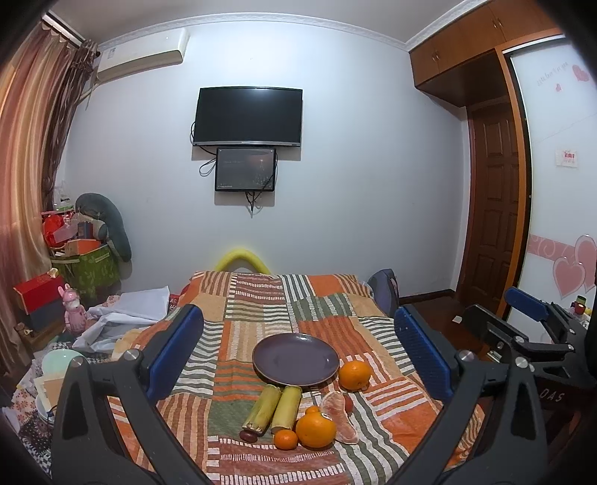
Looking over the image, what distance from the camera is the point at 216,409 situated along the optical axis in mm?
307

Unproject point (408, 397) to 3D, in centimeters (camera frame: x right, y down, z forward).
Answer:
(21.7, 31.3, 34.1)

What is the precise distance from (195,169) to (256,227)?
59.0cm

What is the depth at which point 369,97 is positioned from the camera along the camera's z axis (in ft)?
4.938

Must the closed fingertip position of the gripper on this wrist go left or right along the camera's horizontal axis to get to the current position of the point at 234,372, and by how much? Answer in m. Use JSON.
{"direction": "left", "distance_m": 0.134}

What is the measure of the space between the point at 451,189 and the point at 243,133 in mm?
1896

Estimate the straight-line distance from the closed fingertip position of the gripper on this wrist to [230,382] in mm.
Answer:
378

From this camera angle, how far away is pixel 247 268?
1.575 m

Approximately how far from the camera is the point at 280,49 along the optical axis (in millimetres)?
1301

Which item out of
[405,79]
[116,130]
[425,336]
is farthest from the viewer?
[405,79]

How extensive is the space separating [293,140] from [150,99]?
1.165 metres

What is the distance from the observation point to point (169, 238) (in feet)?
4.724

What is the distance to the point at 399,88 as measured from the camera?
153.0cm

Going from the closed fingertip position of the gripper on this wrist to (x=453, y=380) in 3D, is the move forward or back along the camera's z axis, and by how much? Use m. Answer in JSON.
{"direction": "back", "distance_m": 0.072}

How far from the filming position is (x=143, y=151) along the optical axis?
1.279 meters

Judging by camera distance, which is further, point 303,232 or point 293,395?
point 303,232

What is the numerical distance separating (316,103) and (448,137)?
4.381 ft

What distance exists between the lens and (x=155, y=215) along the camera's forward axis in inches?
54.61

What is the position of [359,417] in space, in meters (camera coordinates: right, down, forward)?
(0.108, 0.317, 0.312)

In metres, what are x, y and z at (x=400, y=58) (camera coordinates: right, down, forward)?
(0.943, -1.699, 1.466)

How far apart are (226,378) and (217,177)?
124.4 centimetres

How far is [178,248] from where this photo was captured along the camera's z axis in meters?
1.466

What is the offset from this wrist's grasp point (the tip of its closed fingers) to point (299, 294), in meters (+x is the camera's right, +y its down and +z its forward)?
(-0.001, 0.158, 0.678)

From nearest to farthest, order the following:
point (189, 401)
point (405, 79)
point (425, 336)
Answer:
point (425, 336) < point (189, 401) < point (405, 79)

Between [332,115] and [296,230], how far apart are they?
890mm

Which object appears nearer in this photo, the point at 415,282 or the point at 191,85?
the point at 191,85
